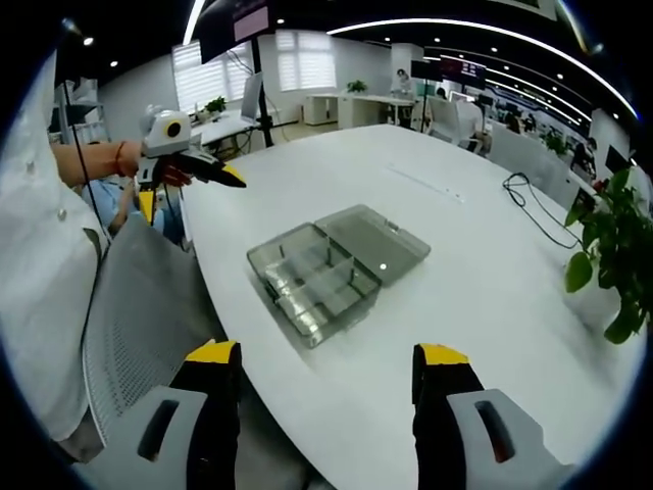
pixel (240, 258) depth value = 14.1 in
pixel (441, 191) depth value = 20.1 in
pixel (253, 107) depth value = 30.4 in
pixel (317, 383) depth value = 8.3 in
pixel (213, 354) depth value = 3.1 in
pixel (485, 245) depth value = 14.0 in
